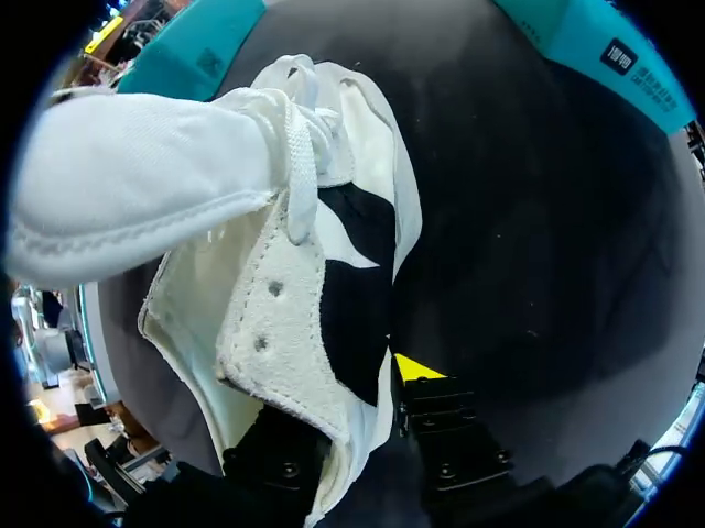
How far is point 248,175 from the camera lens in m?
0.063

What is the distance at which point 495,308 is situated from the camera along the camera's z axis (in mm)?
138

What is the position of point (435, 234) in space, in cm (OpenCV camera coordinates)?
(4.4, -2.3, 14.6)

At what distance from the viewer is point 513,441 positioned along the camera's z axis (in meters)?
0.129

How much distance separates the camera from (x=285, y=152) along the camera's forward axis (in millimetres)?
69

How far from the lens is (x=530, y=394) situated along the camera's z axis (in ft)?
0.424

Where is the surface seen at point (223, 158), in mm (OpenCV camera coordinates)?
(-43, -34, 54)

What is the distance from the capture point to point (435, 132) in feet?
0.474

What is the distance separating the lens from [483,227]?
13.9 cm

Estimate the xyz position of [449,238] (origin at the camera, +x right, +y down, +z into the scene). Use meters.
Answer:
(0.053, -0.021, 0.144)

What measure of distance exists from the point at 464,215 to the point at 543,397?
0.531 feet

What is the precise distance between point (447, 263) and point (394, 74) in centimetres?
17.2

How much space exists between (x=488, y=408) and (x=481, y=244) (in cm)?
12.3

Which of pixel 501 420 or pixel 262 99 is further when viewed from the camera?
pixel 501 420

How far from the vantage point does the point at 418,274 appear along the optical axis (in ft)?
0.485

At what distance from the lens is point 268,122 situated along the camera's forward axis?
6.5 cm

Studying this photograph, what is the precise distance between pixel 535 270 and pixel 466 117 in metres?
0.126

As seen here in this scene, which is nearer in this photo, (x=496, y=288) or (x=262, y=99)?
(x=262, y=99)

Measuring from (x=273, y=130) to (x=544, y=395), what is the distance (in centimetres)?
24.0

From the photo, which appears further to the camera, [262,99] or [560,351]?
[560,351]

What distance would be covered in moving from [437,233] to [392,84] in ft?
0.451
